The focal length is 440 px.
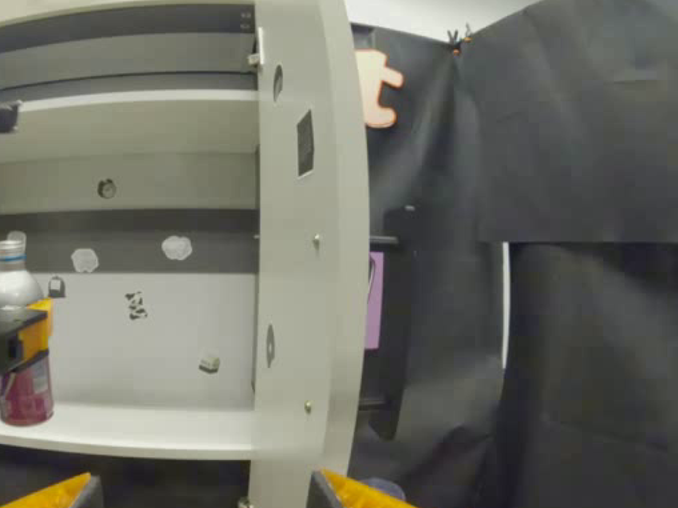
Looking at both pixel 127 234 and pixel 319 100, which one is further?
pixel 127 234

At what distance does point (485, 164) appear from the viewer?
3.632 ft

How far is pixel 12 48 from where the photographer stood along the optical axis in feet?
1.45

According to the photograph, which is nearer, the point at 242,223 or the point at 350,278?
the point at 350,278

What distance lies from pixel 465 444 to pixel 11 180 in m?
1.27

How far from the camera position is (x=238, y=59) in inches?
25.91

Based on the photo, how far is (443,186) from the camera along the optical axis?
1.10 metres

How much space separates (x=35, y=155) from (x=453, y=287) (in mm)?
983

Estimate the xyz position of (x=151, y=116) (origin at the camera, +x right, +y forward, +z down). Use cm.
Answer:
(-22.4, 48.7, -20.9)

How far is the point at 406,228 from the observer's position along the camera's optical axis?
0.733 ft

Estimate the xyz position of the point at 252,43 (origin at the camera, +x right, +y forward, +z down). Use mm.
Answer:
(-104, 601, -386)

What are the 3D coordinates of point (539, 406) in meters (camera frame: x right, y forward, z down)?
(0.483, 0.836, 0.347)

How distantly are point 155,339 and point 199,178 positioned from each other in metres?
0.31

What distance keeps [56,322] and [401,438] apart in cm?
88.0

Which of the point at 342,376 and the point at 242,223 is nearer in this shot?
the point at 342,376

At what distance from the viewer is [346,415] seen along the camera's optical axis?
183mm

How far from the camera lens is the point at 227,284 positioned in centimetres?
67.2

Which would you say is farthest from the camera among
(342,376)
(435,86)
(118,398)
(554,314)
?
(435,86)

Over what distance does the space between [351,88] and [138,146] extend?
0.53 meters

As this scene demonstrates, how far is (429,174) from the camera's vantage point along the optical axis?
109.5cm

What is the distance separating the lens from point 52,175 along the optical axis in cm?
59.0

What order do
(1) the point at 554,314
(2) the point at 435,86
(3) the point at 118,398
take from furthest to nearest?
(2) the point at 435,86 > (1) the point at 554,314 > (3) the point at 118,398

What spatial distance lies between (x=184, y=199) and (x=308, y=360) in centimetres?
52.1
